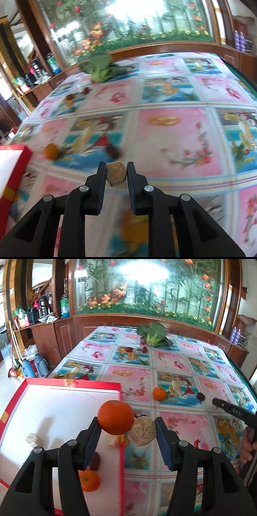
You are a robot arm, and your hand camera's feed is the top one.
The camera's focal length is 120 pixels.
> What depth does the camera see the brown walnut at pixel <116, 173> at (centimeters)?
Approx. 11.1 centimeters.
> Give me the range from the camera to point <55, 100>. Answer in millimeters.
Approx. 408 millimeters.
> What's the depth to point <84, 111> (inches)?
Approx. 10.9 inches.
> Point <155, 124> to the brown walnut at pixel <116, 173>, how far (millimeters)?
Approx. 108 millimeters.
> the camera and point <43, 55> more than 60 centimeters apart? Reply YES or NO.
YES.
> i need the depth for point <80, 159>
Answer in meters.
Approx. 0.175 meters.
